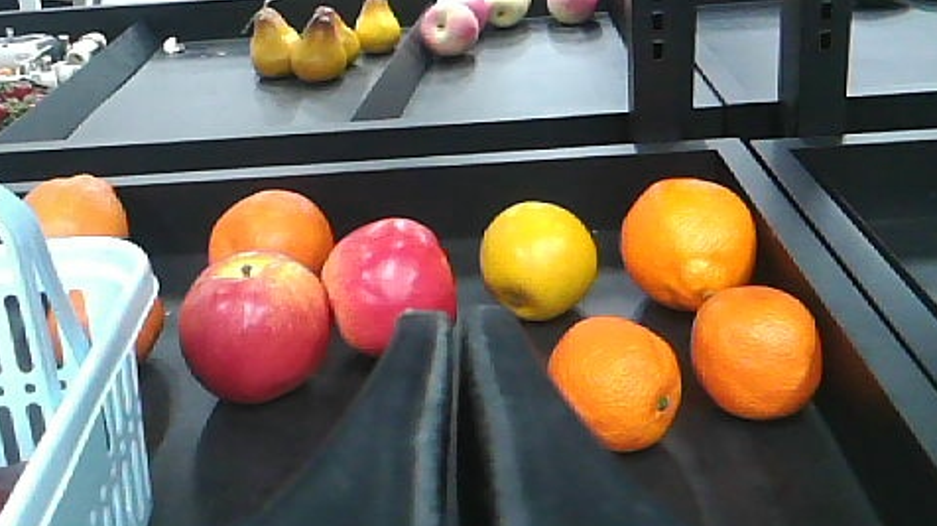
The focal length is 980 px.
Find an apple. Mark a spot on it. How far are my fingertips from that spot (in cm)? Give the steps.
Where the fingertips would meet: at (466, 387), depth: about 12.0 cm
Apple: at (252, 322), depth: about 58.4 cm
Ahead = object depth - fingertip depth = 58.4 - 12.0 = 46.4 cm
Right of the fingertips: about -12.6 cm
Down from the fingertips: about 7.7 cm
Straight-line distance = sqrt(ahead^2 + right^2 + down^2) = sqrt(46.4^2 + (-12.6)^2 + 7.7^2) = 48.7 cm
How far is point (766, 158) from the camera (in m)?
0.766
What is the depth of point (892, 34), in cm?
139.4
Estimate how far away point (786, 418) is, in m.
0.579
